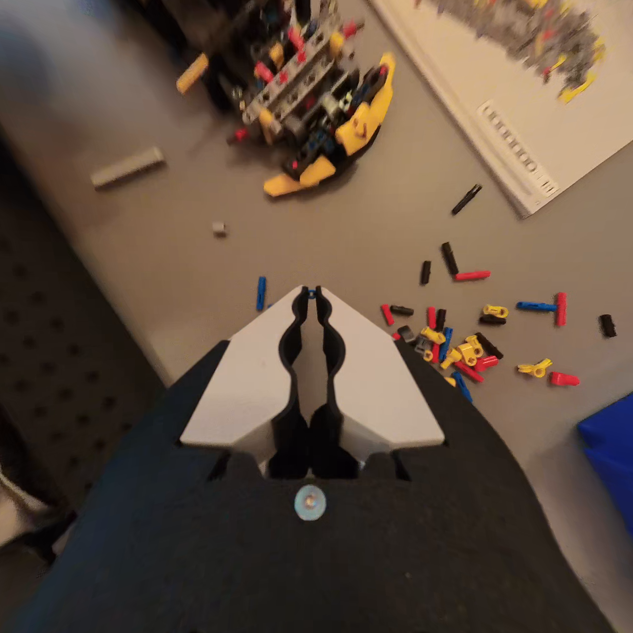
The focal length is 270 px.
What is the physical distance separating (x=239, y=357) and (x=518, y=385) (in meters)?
0.210

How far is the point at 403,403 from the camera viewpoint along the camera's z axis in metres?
0.073

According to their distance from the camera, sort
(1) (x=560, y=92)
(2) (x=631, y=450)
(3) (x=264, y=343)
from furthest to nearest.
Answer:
(1) (x=560, y=92), (2) (x=631, y=450), (3) (x=264, y=343)

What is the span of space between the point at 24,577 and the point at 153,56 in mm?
450

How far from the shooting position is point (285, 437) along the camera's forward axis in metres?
0.073

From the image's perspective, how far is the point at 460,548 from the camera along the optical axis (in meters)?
0.044

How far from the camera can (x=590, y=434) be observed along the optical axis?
0.609 feet

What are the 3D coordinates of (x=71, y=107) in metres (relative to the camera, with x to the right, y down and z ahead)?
(-0.179, -0.152, 0.196)

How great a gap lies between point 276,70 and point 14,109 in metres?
0.197

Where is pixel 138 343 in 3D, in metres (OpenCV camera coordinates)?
(-0.136, 0.021, 0.203)

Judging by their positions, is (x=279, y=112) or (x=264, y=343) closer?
(x=264, y=343)

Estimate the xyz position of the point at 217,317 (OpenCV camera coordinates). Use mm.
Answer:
(-75, 1, 201)

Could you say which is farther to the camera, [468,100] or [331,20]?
[468,100]

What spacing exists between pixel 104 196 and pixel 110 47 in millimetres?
106

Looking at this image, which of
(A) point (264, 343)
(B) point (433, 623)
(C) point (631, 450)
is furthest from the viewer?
(C) point (631, 450)

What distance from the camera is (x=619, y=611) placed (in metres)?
0.204

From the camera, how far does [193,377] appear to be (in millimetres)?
81

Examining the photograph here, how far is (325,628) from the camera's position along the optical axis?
0.120 feet

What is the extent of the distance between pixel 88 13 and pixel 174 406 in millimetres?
298

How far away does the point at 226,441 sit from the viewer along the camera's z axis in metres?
0.063

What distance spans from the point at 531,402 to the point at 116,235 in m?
0.332

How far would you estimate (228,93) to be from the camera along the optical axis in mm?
174

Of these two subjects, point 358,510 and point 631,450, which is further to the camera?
point 631,450
